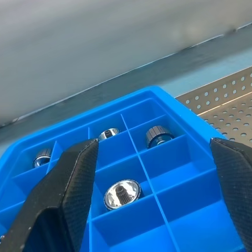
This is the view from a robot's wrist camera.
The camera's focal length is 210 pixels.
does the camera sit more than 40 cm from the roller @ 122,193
No
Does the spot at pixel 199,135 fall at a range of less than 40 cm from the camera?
Yes
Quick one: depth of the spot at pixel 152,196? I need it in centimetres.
14.9 cm
